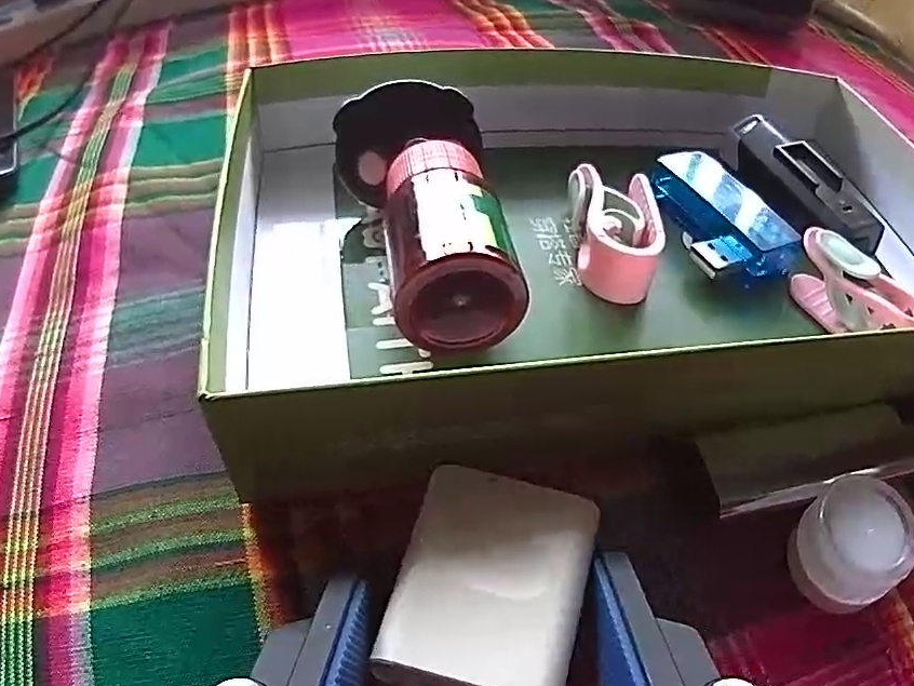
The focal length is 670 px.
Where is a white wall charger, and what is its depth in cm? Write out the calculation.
Location: (492, 592)
Edge pixels: (387, 605), (572, 653)
Size in the image = √((572 − 387)² + (653 − 605)²) = 191 px
Real size ≈ 3.1 cm
Distance = focal length × real size ÷ size in the image = 670 × 3.1 ÷ 191 = 10.9 cm
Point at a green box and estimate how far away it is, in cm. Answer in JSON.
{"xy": [589, 419], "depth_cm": 13.1}
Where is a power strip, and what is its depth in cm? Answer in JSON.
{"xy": [103, 9], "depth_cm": 30.8}
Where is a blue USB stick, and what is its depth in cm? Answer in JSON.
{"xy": [724, 214], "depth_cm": 18.8}
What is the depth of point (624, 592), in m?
0.104
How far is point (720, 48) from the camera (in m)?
0.335
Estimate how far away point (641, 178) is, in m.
0.192
